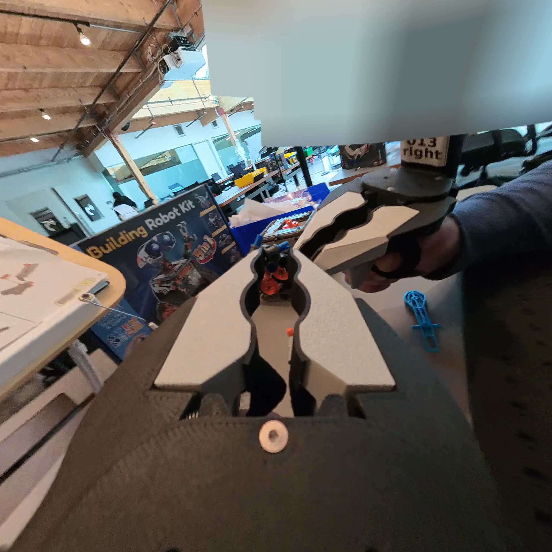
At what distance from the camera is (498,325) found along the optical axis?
22.2cm

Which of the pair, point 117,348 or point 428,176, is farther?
point 117,348

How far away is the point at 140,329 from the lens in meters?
0.387

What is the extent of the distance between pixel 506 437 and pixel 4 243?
1.665 feet

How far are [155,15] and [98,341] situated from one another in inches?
203.66

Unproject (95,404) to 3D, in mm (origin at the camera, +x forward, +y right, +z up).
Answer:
(59, -46, -33)

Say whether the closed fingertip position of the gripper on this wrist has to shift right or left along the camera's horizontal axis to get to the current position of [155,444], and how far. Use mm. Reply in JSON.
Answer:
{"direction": "left", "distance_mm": 25}

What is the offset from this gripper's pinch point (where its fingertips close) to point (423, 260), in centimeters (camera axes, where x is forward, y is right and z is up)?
(6.2, 13.6, -0.1)

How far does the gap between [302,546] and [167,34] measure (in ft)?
19.077

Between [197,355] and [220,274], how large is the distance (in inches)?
17.64

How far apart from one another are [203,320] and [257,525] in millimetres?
56

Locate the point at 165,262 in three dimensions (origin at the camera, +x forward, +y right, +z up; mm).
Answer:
(418, -200, 24)

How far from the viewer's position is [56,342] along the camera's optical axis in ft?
0.729

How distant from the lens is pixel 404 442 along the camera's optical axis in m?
0.048

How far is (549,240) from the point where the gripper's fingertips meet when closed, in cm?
30.1

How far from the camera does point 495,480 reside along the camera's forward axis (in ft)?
0.473

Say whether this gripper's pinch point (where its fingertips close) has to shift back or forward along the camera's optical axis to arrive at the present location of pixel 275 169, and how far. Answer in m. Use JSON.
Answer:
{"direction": "forward", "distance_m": 3.006}

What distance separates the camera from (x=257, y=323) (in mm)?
400

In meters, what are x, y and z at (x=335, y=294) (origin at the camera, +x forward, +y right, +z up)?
(0.096, 0.025, -0.008)

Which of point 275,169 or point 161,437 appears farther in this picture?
point 275,169

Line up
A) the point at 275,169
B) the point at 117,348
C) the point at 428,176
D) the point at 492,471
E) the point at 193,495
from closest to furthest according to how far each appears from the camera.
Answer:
1. the point at 193,495
2. the point at 492,471
3. the point at 428,176
4. the point at 117,348
5. the point at 275,169

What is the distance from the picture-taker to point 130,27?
139.76 inches

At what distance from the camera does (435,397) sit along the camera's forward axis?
0.060 metres

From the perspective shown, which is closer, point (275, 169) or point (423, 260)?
point (423, 260)

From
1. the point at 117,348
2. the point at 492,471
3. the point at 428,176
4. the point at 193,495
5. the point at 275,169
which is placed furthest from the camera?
the point at 275,169

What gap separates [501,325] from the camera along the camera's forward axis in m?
0.221

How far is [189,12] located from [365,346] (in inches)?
218.23
